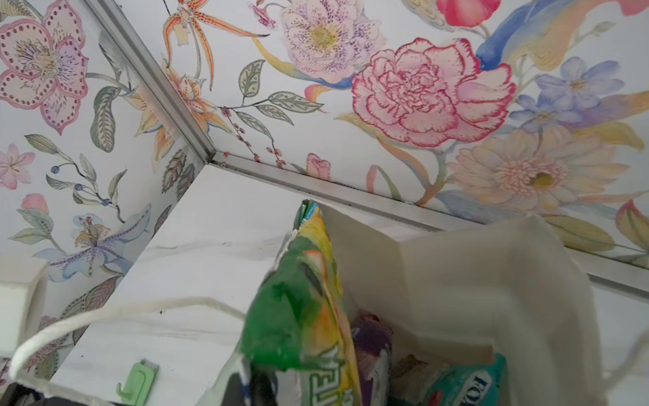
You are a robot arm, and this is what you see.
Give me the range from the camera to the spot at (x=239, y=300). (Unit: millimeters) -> 494 mm
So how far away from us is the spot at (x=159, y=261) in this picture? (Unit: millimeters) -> 572 mm
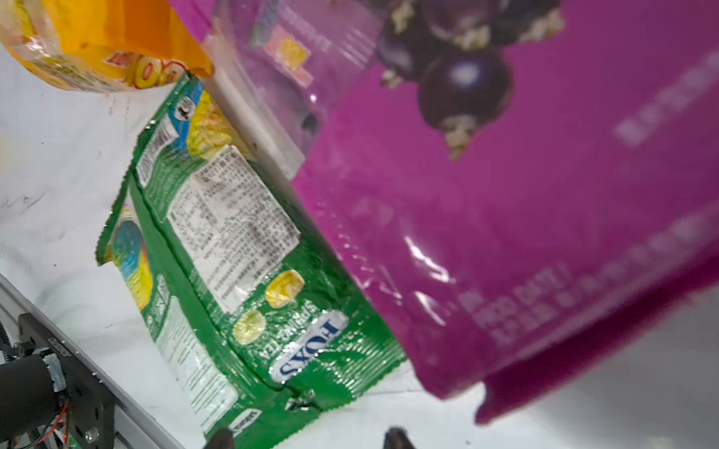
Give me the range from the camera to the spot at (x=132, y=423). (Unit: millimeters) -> 256 mm
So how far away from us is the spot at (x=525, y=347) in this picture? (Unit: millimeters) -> 66 mm
